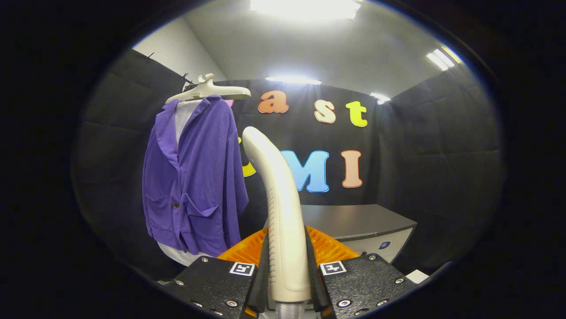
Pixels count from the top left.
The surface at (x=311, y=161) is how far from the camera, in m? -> It's 0.945 m away.
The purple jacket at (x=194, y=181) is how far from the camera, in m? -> It's 0.331 m away.
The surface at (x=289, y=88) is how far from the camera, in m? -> It's 1.013 m away.
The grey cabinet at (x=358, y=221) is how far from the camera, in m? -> It's 0.404 m away.
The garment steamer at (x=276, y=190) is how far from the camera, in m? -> It's 0.120 m away.
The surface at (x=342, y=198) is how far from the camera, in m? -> It's 0.935 m away.
